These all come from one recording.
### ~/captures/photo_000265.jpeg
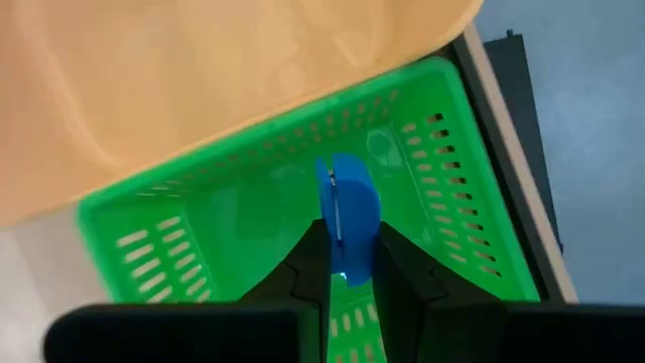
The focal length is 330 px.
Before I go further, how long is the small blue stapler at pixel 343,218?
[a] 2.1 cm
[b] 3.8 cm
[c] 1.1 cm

[b]

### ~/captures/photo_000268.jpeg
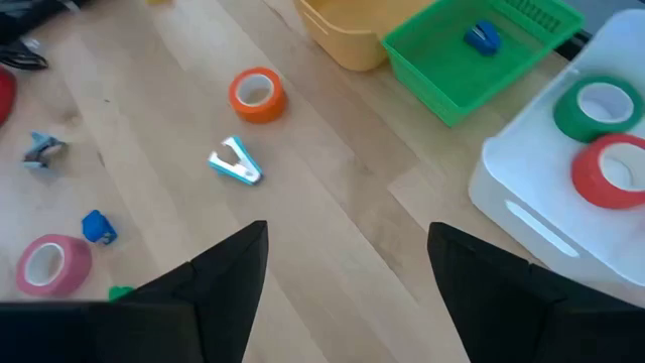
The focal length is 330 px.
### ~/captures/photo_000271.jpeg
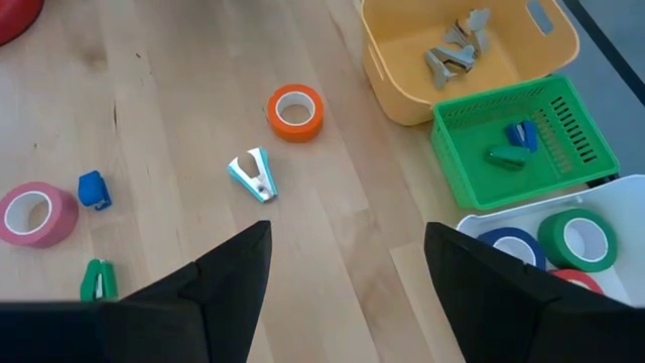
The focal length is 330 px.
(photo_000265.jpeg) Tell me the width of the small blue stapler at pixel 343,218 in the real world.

1.5 cm.

